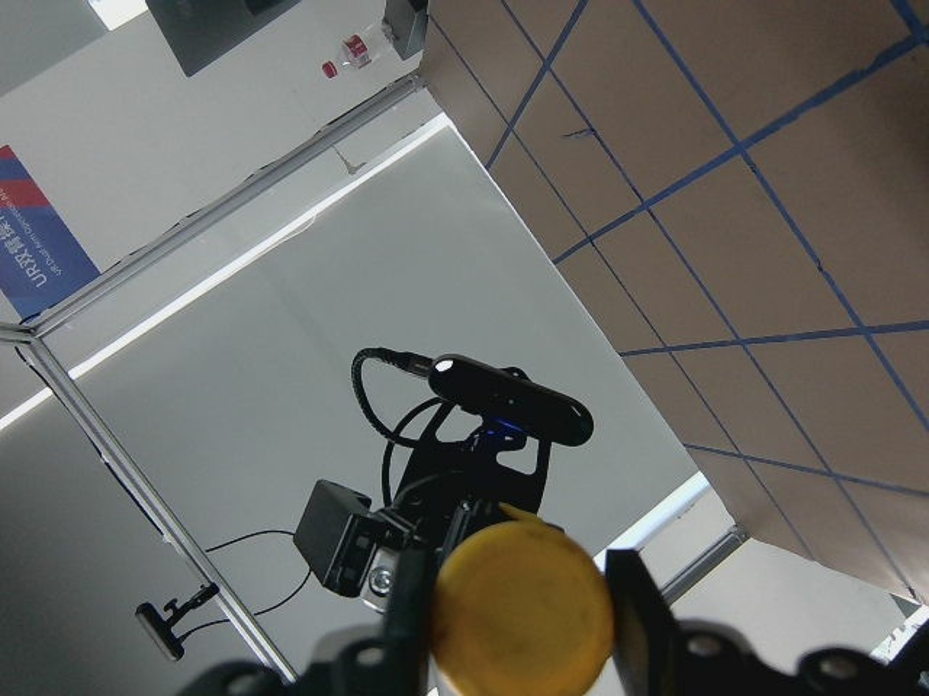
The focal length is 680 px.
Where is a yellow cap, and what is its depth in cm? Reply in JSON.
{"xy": [520, 602], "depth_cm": 14.7}
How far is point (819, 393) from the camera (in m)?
0.875
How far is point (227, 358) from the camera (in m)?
2.089
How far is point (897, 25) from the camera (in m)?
0.486
